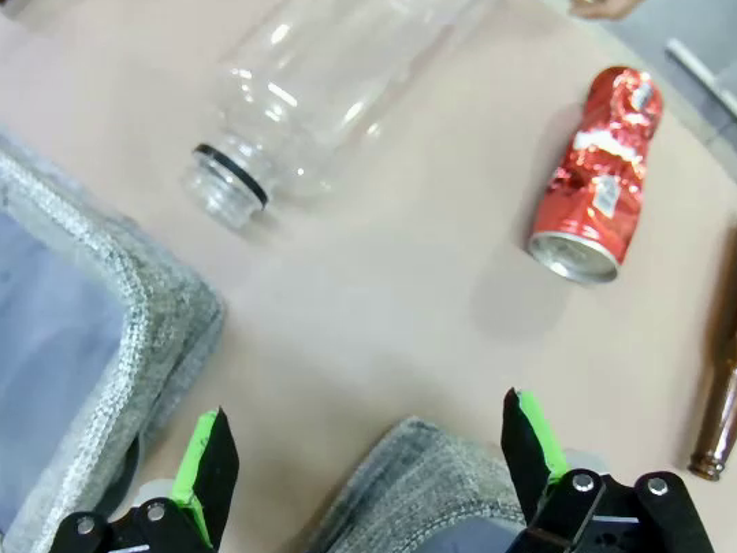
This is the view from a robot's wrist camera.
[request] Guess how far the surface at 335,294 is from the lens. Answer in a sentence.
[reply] The distance from the camera to the surface at 335,294 is 25.2 centimetres.
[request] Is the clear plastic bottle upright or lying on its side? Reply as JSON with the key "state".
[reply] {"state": "lying on its side"}
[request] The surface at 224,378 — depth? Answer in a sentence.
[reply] Along the camera's viewing axis, the surface at 224,378 is 23.8 centimetres out.
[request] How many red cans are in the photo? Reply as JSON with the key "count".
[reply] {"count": 1}
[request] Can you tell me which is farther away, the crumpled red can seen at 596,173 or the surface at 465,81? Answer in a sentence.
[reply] Comparing how far the crumpled red can seen at 596,173 and the surface at 465,81 are from the camera, the farther is the surface at 465,81.
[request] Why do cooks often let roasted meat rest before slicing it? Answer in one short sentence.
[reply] Resting helps the meat hold on to more of its juices when it is cut.
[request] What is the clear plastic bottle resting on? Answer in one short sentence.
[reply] The clear plastic bottle is resting on a light beige surface.
